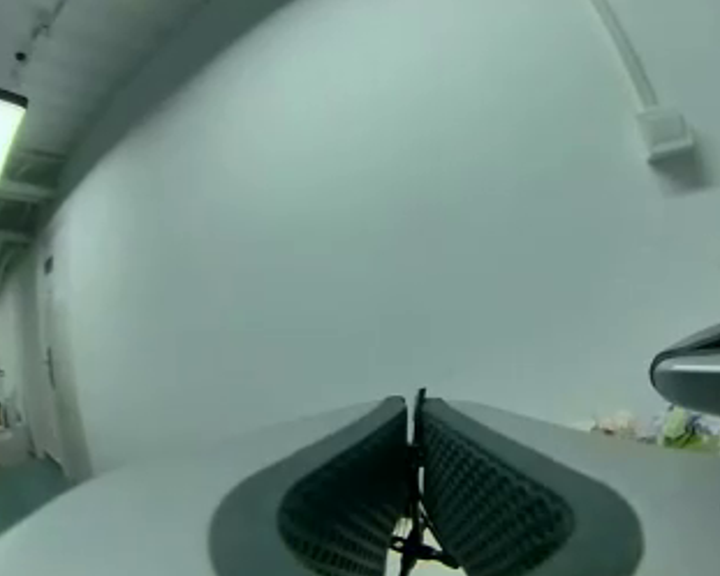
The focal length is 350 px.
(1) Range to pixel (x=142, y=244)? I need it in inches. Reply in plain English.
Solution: Its depth is about 55.4 in.
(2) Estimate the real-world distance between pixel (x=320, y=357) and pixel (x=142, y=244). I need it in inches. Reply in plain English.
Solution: My estimate is 41.3 in.
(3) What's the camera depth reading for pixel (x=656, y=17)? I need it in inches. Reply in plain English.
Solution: About 16.4 in.
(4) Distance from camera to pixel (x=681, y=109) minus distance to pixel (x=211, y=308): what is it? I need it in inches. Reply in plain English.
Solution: My estimate is -27.7 in.
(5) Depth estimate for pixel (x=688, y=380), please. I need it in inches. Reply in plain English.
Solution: That's 5.1 in.
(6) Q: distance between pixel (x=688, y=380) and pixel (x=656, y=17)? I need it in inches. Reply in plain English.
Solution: About 30.8 in.
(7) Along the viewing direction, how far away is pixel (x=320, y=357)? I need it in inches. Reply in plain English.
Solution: It's roughly 35.1 in from the lens.
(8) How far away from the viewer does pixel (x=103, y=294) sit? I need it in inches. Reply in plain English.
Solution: Roughly 66.1 in from the viewpoint.
